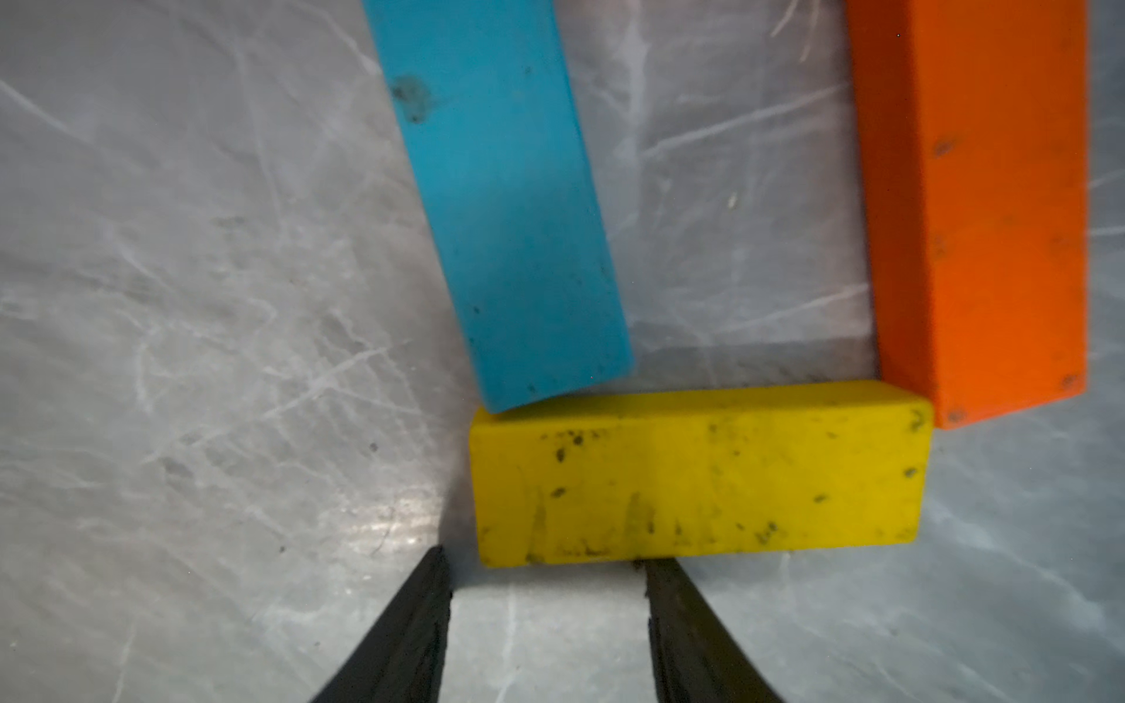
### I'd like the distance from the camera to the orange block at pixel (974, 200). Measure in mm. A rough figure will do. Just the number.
71

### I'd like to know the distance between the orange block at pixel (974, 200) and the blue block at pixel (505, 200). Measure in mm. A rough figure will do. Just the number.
84

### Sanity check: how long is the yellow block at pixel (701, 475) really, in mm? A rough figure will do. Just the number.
91

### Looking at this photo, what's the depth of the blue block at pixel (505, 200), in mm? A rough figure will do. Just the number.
68

